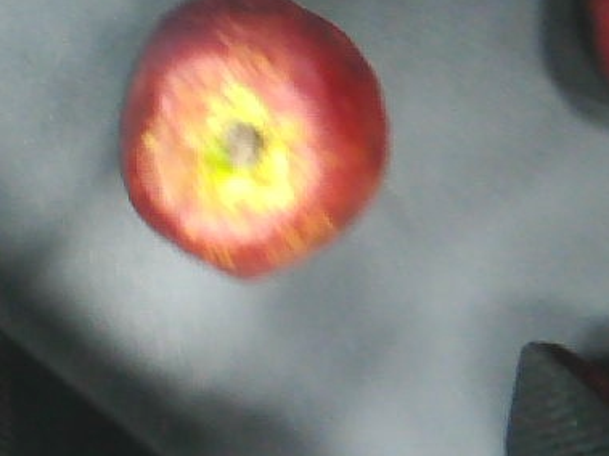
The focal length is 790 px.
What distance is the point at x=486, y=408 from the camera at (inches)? 10.5 in.
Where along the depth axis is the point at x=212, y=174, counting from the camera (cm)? 18.5 cm.
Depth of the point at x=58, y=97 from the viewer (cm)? 24.9 cm.
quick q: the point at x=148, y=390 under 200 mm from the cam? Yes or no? No.
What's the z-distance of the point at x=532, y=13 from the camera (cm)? 25.2 cm.
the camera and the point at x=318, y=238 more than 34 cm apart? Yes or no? No.
